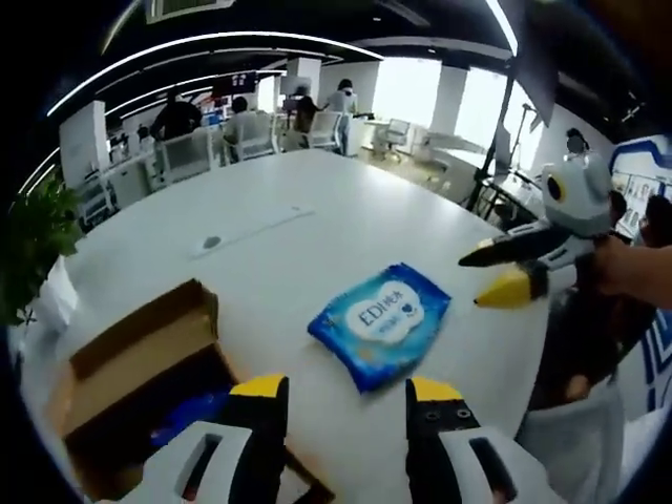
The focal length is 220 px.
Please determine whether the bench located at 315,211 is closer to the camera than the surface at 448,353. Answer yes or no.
No
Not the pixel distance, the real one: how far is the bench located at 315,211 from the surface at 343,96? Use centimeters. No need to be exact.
~297 centimeters
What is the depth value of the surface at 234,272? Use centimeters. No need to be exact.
~34 centimeters
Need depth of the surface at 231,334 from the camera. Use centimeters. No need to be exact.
~26 centimeters
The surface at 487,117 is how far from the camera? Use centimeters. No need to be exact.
~275 centimeters
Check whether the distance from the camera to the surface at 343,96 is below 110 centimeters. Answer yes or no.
No
